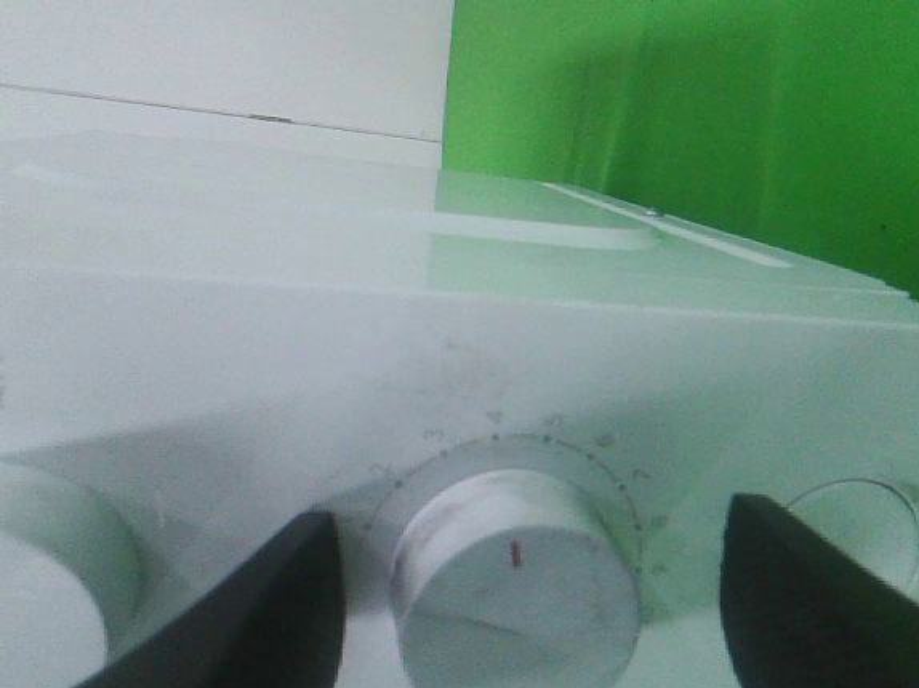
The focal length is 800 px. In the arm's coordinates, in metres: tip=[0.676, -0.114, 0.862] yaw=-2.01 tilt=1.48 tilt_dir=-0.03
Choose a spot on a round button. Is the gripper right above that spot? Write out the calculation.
Round button: at (865, 530)
Where the gripper would land: (514, 562)
Gap right in the image ≈ -0.003 m
Gap up in the image ≈ 0.018 m
Image right, in the arm's axes = (cos(yaw), sin(yaw)) = (cos(-2.01), sin(-2.01)) = (-0.425, -0.905)
Image up, in the arm's axes = (-sin(yaw), cos(yaw)) = (0.905, -0.425)
Move = gap right * image right + gap up * image up = -0.003 * (-0.425, -0.905) + 0.018 * (0.905, -0.425) = (0.018, -0.005) m
New position = tip + move = (0.676, -0.114) + (0.018, -0.005) = (0.694, -0.119) m
Distance to move = sqrt(0.018^2 + (-0.005)^2) = 0.019 m
Lined up (within 0.02 m)? 0.019 < 0.02, so yes
